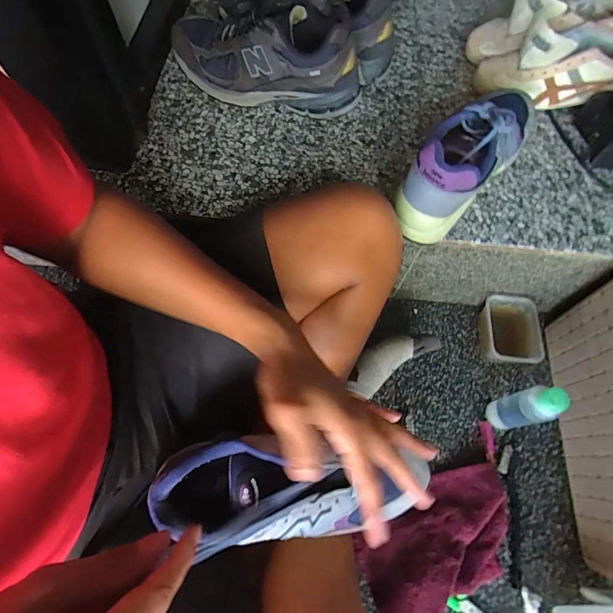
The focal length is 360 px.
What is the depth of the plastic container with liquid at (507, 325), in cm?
59.5
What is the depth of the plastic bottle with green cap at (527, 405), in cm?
51.0
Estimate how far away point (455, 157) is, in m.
0.425
